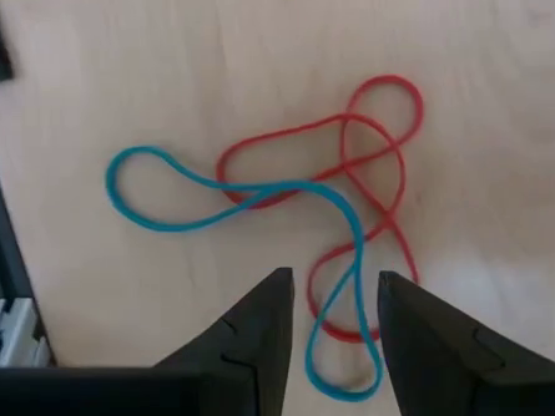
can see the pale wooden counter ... Yes
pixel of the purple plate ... Purple plate not visible
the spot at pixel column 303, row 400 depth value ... 14.4 cm
